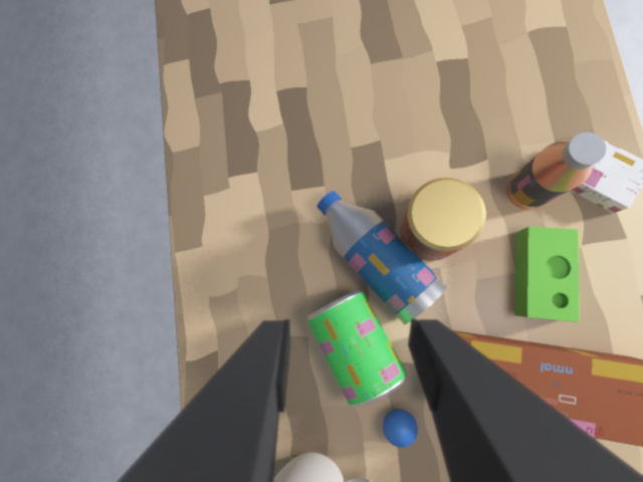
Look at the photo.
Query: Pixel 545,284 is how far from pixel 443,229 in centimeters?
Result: 14.7cm
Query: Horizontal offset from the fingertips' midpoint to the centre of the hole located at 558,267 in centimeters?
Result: 20.9cm
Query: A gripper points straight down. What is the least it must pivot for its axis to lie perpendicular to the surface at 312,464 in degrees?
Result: 85°
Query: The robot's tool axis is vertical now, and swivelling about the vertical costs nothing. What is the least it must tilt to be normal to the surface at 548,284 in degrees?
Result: 0°
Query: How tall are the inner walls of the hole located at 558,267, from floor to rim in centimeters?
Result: 0.8cm
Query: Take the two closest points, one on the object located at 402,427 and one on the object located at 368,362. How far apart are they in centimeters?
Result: 2.8cm
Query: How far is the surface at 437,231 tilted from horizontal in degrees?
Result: 0°
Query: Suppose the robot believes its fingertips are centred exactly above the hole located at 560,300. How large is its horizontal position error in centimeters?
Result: 20.4cm
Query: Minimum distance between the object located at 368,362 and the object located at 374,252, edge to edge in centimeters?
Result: 0.9cm
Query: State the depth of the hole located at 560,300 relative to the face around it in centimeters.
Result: 1.3cm
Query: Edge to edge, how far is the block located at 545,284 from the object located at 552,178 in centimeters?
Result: 2.9cm
